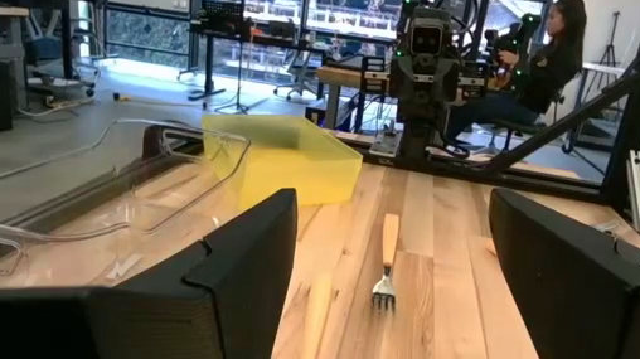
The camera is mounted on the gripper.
As shown by the wrist cam, the gripper reaches the fork at (384,300) in aim by moving down.
The remaining forward travel before the fingers are even with the fork at (384,300) is 21.4 centimetres.
